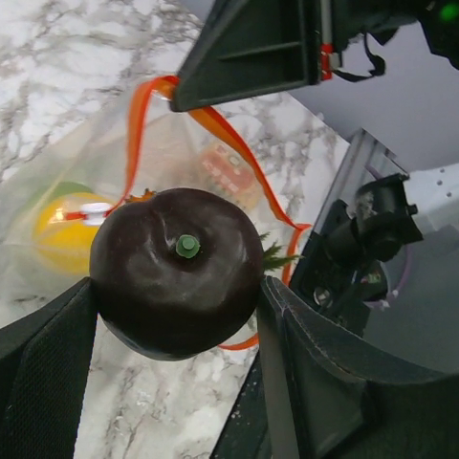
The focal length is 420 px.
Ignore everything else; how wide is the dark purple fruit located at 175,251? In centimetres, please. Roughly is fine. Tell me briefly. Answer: Just about 6 cm.
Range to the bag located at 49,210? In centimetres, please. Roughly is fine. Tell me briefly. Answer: 30 cm.
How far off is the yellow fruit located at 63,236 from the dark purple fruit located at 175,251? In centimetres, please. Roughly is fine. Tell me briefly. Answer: The distance is about 18 cm.
